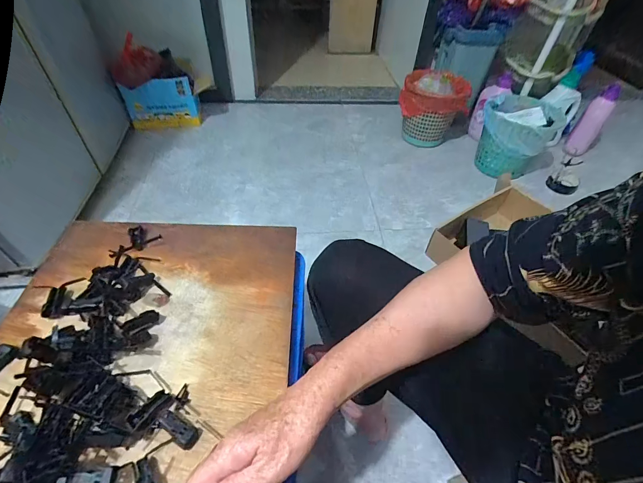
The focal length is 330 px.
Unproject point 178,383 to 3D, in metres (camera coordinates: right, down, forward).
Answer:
(-0.179, 0.177, 0.415)

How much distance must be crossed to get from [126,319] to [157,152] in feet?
3.212

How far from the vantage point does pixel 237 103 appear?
153.5 cm

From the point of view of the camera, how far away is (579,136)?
1260 millimetres

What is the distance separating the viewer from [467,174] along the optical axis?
4.327 ft

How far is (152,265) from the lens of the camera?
0.531 meters

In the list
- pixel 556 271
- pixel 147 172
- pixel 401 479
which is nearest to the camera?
pixel 556 271

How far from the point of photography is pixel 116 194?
1.126 metres

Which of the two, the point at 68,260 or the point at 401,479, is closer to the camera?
the point at 68,260

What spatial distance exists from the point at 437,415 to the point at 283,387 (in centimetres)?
18.5

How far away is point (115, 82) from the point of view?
3.949ft

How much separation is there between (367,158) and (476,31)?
2.077 ft

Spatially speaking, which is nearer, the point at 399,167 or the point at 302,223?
the point at 302,223

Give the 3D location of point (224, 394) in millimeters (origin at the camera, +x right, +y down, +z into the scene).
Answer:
(-120, 189, 412)

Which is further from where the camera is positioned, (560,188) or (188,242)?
(560,188)

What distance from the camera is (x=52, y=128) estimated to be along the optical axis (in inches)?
35.61

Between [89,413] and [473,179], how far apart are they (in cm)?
134.8

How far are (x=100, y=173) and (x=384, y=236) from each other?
92.9cm

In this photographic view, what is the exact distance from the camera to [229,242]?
0.579 metres

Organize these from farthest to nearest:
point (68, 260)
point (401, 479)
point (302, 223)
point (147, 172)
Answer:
1. point (147, 172)
2. point (302, 223)
3. point (401, 479)
4. point (68, 260)

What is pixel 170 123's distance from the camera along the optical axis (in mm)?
1363

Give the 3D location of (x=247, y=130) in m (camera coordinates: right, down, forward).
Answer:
(-0.319, -0.475, 1.424)

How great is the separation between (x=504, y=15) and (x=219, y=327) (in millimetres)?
1452
